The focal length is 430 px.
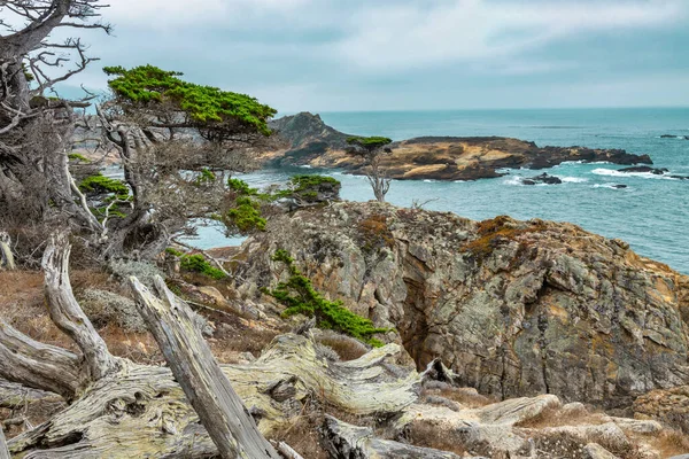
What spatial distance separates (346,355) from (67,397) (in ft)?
25.0

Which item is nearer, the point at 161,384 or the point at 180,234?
the point at 161,384

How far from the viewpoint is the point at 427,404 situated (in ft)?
30.5

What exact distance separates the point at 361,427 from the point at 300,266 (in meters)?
16.0

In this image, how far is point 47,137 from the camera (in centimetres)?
1227

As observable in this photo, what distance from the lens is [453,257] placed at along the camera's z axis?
20375 mm

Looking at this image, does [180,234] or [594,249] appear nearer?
[180,234]

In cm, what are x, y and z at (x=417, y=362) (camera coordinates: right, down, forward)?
(331, 602, 1948)

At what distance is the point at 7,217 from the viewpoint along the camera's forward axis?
12867 millimetres

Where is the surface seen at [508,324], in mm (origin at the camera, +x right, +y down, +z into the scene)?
(6906, 3998, 18109)

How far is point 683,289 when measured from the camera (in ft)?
63.9

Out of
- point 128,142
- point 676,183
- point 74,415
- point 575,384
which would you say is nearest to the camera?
point 74,415

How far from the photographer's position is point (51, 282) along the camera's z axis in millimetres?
4633

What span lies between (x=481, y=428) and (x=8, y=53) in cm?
1568

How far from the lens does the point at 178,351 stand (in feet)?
10.4

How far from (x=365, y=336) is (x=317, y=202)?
14.8 meters

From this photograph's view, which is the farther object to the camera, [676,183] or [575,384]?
[676,183]

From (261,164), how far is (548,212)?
4225 cm

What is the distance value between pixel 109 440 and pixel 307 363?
2.36m

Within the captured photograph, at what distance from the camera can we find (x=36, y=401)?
5.09 meters

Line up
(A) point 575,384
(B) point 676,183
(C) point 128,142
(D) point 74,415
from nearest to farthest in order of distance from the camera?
(D) point 74,415 → (C) point 128,142 → (A) point 575,384 → (B) point 676,183

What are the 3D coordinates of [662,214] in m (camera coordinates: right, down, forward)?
(33.13, -1.62, 44.78)

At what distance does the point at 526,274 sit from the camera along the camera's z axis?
18.5 m
